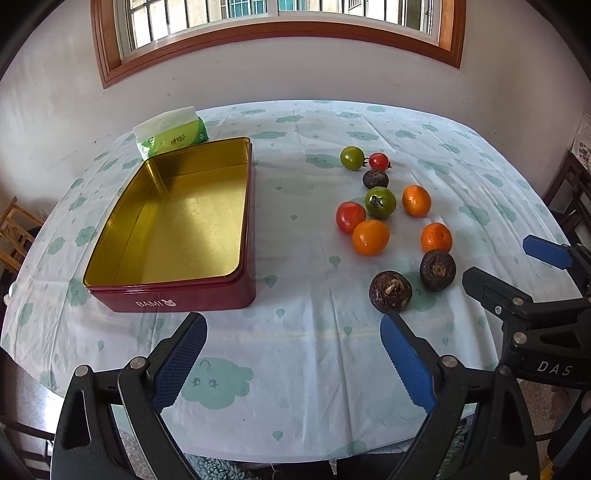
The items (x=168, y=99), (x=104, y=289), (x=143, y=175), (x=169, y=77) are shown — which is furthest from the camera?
(x=168, y=99)

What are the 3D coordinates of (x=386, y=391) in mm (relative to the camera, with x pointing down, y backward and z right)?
(111, -143, 73)

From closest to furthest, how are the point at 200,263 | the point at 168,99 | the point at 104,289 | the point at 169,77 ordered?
the point at 104,289
the point at 200,263
the point at 169,77
the point at 168,99

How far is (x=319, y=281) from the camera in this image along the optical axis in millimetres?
207

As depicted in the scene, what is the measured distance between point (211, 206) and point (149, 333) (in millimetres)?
172

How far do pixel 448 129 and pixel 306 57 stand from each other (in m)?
0.547

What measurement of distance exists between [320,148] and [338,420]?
1.254 ft

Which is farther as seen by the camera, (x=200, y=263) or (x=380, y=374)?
(x=200, y=263)

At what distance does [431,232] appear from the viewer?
0.683 ft

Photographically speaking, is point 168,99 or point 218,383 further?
point 168,99

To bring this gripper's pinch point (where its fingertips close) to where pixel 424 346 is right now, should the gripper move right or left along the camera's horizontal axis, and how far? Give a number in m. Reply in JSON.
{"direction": "right", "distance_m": 0.052}

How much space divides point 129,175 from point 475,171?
72.5 centimetres

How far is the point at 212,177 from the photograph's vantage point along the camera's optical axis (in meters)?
0.316

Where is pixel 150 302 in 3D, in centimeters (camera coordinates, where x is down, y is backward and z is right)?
(4.5, -16.9, -12.7)

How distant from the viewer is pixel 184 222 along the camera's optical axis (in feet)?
0.852

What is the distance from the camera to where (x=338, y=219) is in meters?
0.233

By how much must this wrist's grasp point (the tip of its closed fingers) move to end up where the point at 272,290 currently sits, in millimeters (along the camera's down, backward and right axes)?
(1, -73, -19)

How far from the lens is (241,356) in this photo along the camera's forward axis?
6.53 inches

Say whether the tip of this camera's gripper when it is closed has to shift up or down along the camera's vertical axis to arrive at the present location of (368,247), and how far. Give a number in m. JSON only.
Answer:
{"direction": "up", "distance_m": 0.038}

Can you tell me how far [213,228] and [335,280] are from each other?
0.489 feet

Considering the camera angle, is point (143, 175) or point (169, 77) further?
point (169, 77)

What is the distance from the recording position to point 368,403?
13.9 cm

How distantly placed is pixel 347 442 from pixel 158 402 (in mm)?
140

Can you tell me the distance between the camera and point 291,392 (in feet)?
0.486

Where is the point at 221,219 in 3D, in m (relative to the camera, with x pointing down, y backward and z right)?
(-0.037, -0.260, -0.086)

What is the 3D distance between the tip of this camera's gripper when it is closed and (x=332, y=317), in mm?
68

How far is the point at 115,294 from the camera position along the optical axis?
154mm
